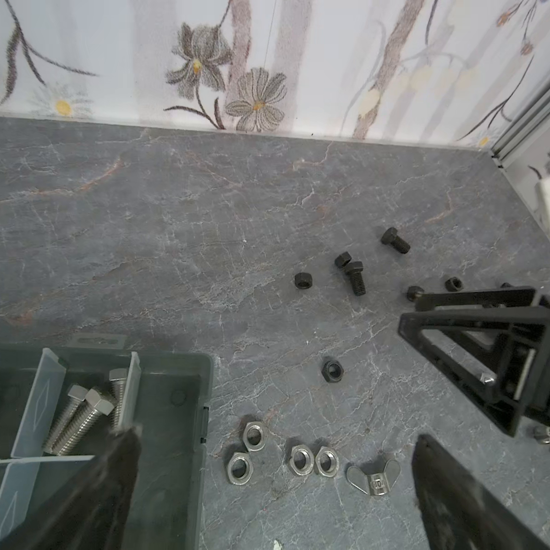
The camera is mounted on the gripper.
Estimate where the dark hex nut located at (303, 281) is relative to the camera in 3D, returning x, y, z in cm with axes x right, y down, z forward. (3.5, 1.2, 38.2)
